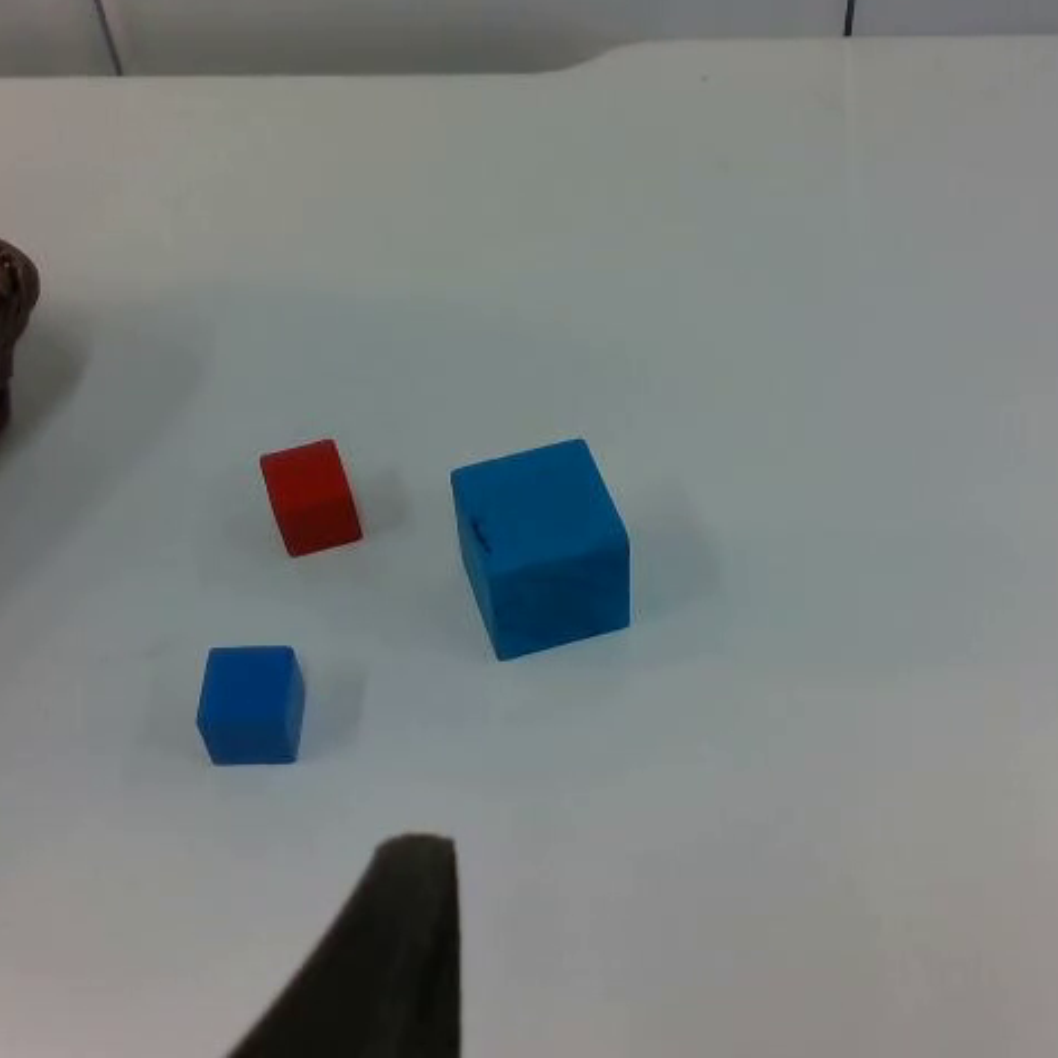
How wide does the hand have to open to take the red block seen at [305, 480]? around 2.7cm
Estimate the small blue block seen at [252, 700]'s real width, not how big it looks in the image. around 3.4cm
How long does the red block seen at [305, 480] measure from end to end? around 3.9cm
